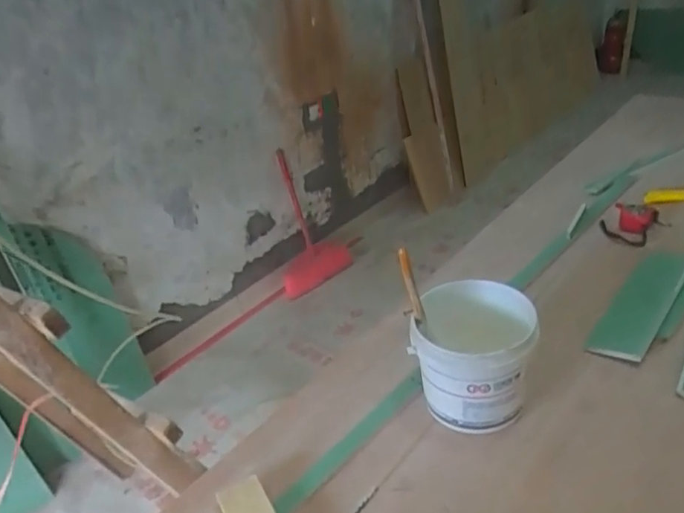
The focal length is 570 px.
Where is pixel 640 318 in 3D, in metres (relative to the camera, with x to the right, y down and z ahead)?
(0.460, 0.096, 0.858)

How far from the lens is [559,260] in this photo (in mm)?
1060

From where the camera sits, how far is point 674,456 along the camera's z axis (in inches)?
26.52

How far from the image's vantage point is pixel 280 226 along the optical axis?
100.31 inches

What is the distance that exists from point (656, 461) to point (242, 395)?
1.504m

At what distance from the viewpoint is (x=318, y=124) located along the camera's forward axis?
2.695 meters

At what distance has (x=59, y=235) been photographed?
5.452ft

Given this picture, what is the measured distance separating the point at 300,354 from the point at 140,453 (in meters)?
1.078

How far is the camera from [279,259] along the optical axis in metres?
2.645

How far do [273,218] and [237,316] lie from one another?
0.442 m

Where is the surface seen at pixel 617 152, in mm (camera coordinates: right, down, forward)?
(713, -270, 1444)

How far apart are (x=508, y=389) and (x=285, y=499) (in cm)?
30.1

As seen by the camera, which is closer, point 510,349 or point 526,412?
point 510,349

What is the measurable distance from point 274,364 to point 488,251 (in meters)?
1.200

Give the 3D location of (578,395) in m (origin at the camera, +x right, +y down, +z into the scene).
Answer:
(0.321, 0.189, 0.759)

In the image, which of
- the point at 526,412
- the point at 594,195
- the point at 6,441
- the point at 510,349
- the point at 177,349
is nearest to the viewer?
the point at 510,349

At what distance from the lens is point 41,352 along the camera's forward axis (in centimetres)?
87.0

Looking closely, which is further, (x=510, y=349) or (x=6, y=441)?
(x=6, y=441)

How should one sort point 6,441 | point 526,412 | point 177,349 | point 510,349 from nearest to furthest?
point 510,349 < point 526,412 < point 6,441 < point 177,349

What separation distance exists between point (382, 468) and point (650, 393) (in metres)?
0.379

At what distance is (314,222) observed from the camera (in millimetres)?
2785

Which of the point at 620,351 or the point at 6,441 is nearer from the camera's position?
the point at 620,351

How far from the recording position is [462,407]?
2.352ft
